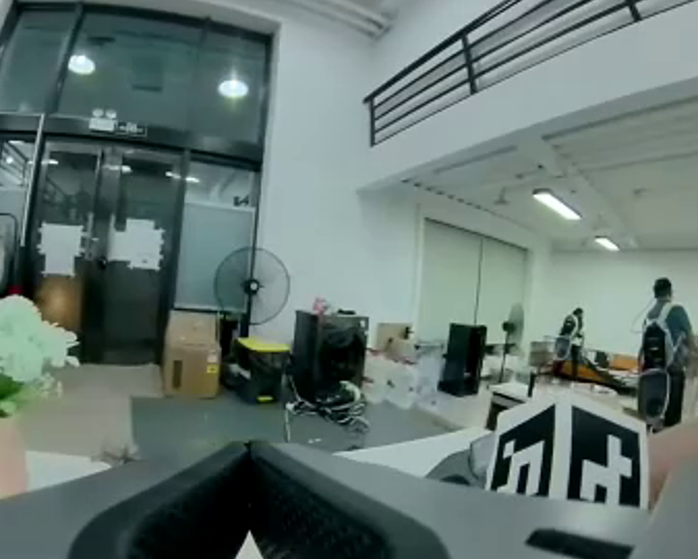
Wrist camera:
Input: Estimate the camera's range to the surface at column 117, row 32.
Output: 2.81 m.
Input: Of the surface at column 346, row 65 and the surface at column 222, row 259, which lies nearer to the camera?
Output: The surface at column 222, row 259.
Input: how far is the surface at column 332, row 230 from the surface at column 222, row 259 in real life
Output: 1.51 m.
Input: Determine the distance from the surface at column 212, row 133 to the surface at column 67, row 174.
Output: 1.91 m.
Input: Straight-line distance, the surface at column 195, row 81 to the surface at column 346, row 65?
Output: 2.27 m.
